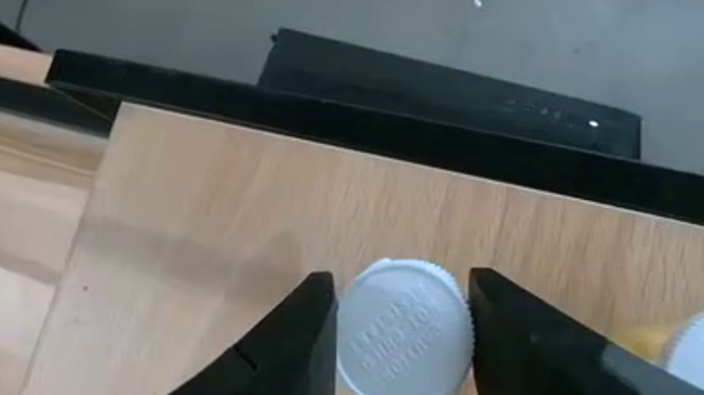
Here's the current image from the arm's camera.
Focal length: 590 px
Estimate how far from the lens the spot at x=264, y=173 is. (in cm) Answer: The spot at x=264, y=173 sits about 18.4cm away.
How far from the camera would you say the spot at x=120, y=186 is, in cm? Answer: Estimated at 19.2cm.
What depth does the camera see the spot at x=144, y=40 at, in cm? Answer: Roughly 137.8cm.
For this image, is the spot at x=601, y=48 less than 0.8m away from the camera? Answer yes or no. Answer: no
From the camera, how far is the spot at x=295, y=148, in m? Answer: The spot at x=295, y=148 sits about 0.184m away.
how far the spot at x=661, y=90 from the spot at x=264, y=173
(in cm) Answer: 111.6cm or so.
